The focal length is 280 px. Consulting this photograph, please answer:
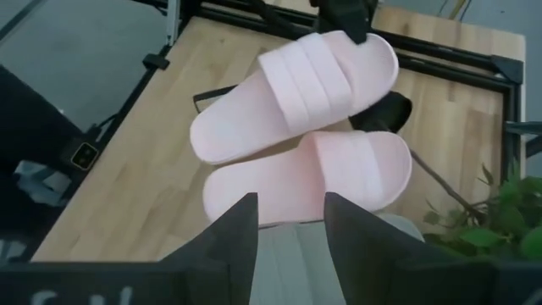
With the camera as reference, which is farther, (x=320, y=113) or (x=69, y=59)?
(x=69, y=59)

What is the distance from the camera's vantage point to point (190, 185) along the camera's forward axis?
0.51 m

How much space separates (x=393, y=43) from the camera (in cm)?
62.3

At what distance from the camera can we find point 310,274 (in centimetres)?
25.1

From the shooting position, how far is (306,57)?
28.7 cm

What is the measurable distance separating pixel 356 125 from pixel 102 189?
474 millimetres

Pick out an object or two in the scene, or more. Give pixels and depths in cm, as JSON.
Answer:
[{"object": "grey slide", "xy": [288, 263], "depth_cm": 25.2}]

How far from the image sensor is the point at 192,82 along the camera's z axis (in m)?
0.61

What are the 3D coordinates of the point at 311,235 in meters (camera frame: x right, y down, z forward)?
(0.044, 0.083, 0.282)

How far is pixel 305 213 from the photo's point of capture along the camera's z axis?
0.30 m

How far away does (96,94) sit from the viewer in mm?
1648

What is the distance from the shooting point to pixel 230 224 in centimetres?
7.5

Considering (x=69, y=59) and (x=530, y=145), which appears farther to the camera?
(x=69, y=59)

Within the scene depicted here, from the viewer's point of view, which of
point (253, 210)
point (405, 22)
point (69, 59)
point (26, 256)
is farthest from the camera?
point (69, 59)

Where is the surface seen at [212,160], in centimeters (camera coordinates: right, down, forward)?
(-6.8, 0.7, 34.0)

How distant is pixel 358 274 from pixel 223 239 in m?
0.04

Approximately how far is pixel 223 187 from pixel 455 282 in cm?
28.6

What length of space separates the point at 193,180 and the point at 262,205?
24.4cm
